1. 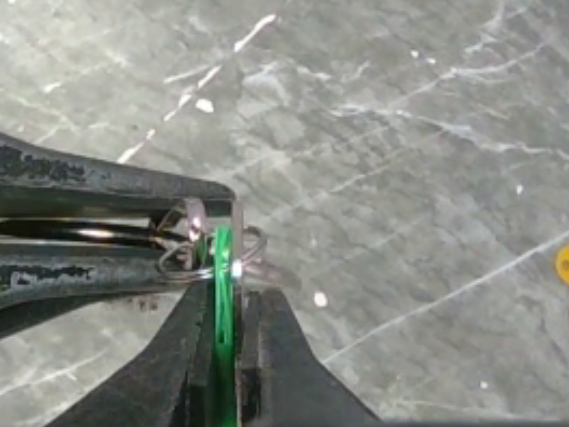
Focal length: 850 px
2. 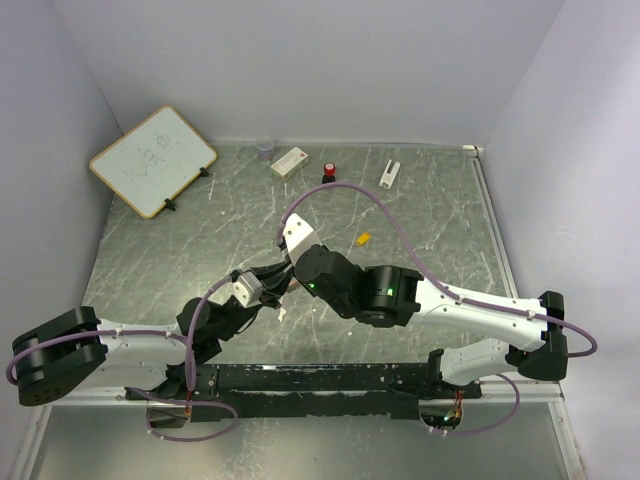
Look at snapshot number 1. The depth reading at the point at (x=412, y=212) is 44.4 centimeters.
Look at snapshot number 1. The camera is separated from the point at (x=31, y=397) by 37.7 centimeters.
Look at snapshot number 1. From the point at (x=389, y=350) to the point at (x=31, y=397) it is 17.3 centimeters.
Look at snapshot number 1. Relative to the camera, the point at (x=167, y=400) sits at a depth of 9.5 centimeters.
